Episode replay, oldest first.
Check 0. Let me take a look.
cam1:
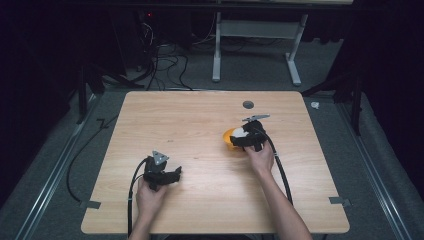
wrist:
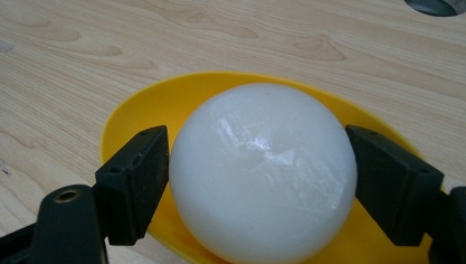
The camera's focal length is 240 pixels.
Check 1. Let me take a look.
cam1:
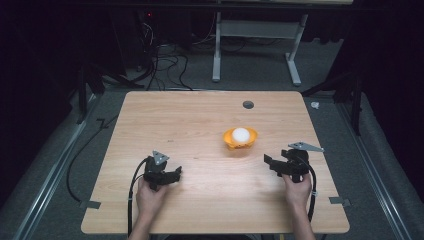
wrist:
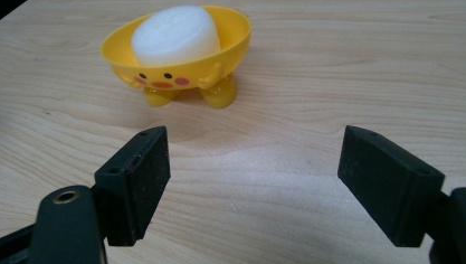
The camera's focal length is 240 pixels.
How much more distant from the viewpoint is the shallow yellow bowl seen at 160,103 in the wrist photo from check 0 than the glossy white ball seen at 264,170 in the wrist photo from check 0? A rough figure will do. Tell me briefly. Close to 5 cm.
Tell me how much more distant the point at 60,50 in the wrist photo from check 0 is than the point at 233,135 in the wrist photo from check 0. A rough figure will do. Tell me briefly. I'd say 14 cm.
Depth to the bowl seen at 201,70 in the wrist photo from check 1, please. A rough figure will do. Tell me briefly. Looks like 17 cm.
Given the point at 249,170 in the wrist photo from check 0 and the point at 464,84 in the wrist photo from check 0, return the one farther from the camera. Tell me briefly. The point at 464,84 in the wrist photo from check 0, by depth.
